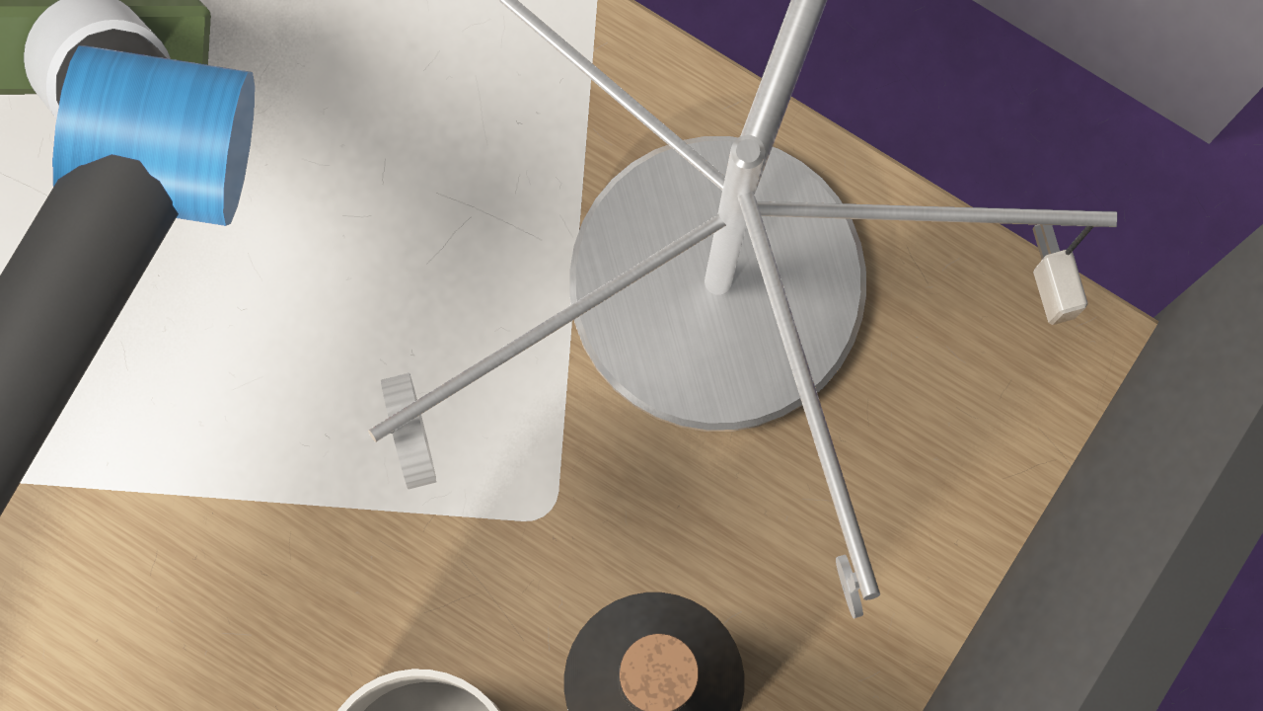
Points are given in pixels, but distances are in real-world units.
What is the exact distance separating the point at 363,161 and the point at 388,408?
0.266m

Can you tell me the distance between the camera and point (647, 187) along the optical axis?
1596mm

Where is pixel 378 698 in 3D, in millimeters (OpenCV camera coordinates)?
(-120, 162, 1574)

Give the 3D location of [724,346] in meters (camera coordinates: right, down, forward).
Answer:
(0.044, -0.004, 1.587)

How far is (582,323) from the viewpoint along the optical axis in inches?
62.50

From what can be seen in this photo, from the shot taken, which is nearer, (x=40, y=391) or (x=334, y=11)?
(x=40, y=391)

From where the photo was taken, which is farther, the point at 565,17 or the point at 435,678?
the point at 565,17

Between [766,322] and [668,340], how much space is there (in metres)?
0.047

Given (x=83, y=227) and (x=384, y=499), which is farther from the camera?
(x=384, y=499)

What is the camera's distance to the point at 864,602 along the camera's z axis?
158.6cm

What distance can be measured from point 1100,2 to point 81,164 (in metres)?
1.138

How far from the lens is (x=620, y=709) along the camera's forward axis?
134.9 centimetres

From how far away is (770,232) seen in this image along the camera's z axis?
1594 millimetres

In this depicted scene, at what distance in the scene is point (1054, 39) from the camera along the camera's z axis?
2431 millimetres

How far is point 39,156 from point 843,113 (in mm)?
950

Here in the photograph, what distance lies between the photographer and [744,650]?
1582 mm

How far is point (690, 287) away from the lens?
1590mm
